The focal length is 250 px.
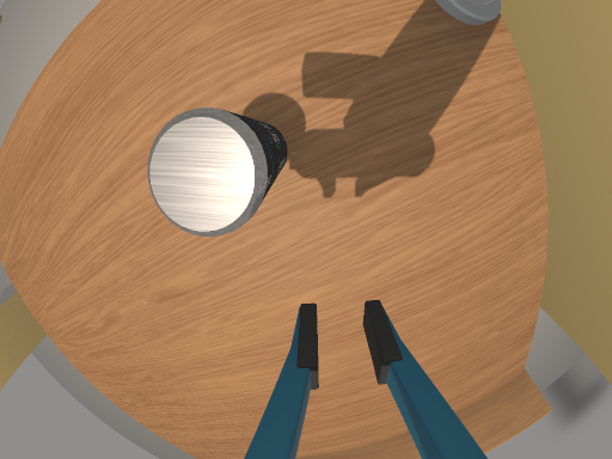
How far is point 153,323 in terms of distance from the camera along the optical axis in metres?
0.288

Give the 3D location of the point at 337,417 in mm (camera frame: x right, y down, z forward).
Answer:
(59, 350, 377)

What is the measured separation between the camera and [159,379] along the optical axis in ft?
1.119

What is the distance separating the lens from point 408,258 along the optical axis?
10.00 inches

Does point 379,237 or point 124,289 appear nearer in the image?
point 379,237

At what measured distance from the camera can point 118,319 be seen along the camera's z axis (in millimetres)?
290

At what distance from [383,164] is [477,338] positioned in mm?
323

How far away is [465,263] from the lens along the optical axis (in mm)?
259

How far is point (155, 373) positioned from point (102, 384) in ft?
0.827

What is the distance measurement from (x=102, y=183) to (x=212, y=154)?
23.8 cm

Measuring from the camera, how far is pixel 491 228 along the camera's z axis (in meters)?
0.243

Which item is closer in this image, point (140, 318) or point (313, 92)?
point (313, 92)

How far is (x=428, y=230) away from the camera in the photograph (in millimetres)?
242

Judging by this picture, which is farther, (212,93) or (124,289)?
(124,289)

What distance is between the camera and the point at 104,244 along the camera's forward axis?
0.245 m

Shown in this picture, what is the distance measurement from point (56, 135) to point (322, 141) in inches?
13.05

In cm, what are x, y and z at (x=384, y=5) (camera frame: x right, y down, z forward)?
(7.2, -20.8, 16.1)
